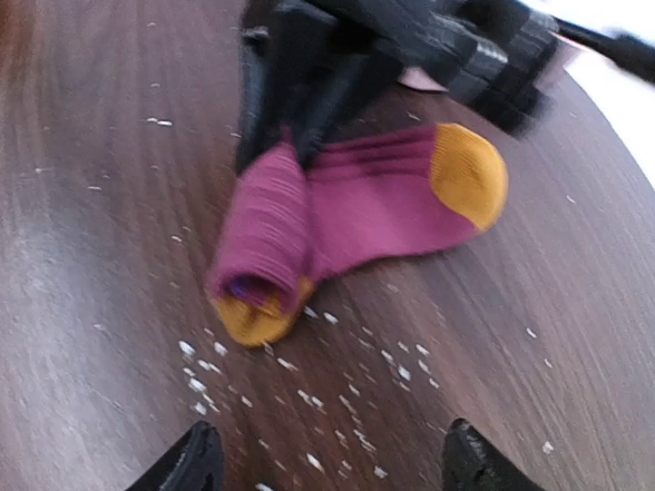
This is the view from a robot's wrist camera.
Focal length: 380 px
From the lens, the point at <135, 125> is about 17 centimetres away.
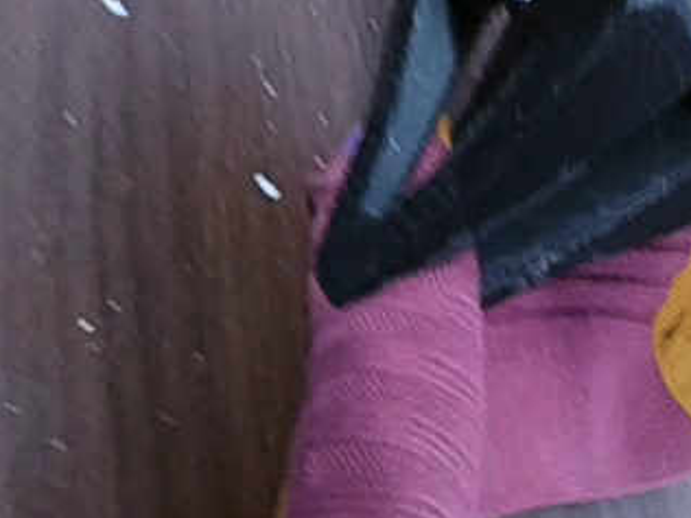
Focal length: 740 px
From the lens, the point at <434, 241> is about 12 centimetres away.
